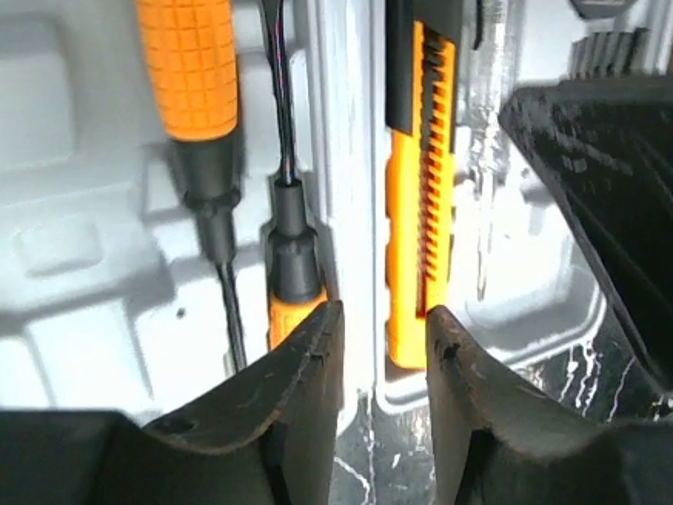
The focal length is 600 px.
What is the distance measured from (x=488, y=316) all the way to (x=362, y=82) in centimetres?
13.8

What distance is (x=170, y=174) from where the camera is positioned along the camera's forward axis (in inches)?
7.05

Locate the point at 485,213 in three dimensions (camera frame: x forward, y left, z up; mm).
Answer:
(226, -57, 15)

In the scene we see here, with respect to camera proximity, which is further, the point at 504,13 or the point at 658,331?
the point at 504,13

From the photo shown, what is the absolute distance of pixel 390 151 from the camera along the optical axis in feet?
0.63

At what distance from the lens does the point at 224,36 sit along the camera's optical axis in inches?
5.98

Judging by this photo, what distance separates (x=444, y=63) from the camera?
0.18 m

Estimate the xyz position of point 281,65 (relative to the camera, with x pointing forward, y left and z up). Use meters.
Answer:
(0.165, 0.015, 0.051)

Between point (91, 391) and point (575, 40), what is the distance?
20.0cm

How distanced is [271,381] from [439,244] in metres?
0.13

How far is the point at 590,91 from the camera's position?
0.405ft

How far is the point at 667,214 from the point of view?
0.12m

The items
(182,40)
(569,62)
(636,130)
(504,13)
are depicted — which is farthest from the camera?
(569,62)

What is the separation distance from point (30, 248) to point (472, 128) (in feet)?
0.47

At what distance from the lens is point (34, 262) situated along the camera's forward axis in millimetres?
178

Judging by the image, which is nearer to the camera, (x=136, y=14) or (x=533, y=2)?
(x=136, y=14)

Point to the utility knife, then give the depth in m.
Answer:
(419, 140), 0.191 m

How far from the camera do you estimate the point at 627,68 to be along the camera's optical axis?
21.6 cm
